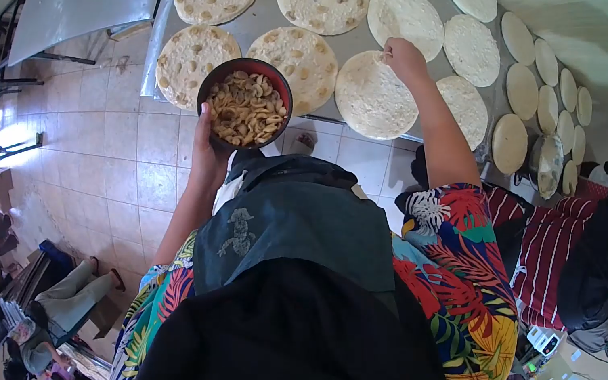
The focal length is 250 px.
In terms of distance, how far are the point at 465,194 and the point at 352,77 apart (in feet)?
1.10

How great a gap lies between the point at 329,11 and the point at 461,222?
1.590ft

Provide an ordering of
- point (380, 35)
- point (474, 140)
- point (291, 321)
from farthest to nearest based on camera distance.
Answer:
point (474, 140), point (380, 35), point (291, 321)

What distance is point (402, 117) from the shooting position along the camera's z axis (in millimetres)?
513

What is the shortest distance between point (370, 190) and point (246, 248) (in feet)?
4.06

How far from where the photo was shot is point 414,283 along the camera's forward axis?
0.18m

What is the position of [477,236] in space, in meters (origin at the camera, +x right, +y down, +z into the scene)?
(0.192, 0.052, 0.223)

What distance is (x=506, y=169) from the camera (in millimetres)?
636

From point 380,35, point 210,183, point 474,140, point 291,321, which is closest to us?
point 291,321

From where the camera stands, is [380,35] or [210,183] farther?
[380,35]

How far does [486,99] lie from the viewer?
51.7 centimetres

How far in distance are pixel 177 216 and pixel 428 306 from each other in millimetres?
340

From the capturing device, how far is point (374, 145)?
1299 millimetres

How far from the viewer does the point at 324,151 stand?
1.31 meters

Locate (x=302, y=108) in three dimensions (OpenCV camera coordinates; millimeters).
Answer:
(-2, -171, 501)

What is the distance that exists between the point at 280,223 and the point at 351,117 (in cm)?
35.6

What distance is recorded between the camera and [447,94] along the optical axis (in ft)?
1.64

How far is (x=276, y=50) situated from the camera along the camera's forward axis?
45.4 centimetres

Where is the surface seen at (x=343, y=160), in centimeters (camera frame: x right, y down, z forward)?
(21.0, -15.8, 131.5)

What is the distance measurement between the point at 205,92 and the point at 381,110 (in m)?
0.36

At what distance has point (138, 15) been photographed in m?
0.46
